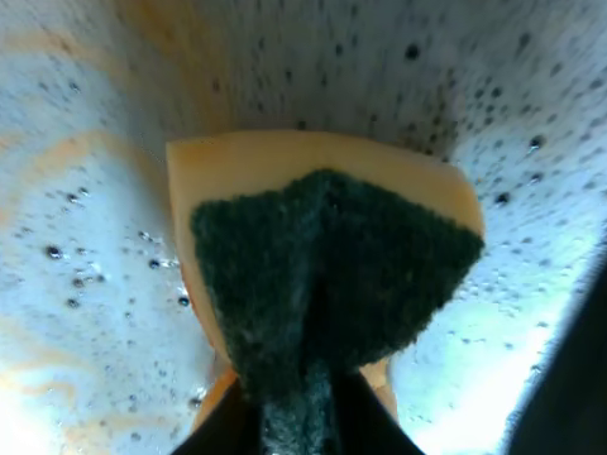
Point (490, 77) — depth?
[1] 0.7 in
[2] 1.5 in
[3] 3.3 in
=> 3
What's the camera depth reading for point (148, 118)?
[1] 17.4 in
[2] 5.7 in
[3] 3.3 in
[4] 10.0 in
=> 3
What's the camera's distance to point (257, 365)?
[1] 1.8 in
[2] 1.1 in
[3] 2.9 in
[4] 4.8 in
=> 3
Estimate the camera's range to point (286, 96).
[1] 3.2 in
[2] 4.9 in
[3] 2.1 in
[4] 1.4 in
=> 1
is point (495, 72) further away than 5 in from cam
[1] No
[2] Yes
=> 1
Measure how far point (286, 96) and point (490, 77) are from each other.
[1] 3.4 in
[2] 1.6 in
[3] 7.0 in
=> 2
